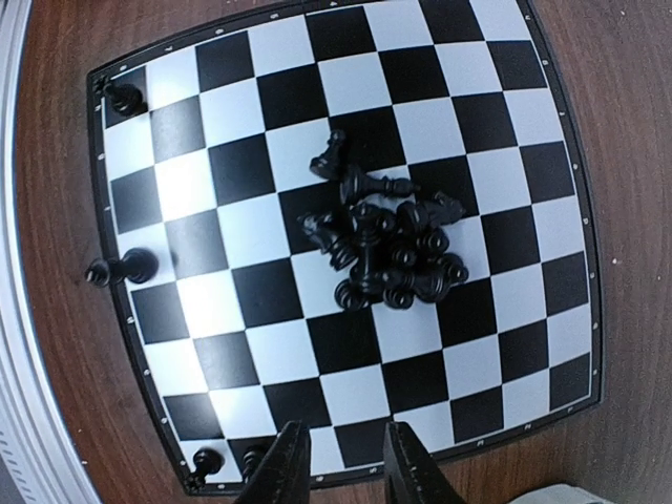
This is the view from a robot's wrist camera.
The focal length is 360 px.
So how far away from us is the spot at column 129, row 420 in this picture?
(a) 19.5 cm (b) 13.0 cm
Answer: a
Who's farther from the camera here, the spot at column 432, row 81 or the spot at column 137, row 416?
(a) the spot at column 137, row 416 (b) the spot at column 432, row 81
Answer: a
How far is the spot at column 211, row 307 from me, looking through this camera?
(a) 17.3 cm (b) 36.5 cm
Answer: a
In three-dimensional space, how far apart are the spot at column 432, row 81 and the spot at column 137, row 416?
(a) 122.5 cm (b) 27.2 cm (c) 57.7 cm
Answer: b
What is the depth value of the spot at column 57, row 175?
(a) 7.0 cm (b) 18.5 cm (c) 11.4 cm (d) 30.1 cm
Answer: b
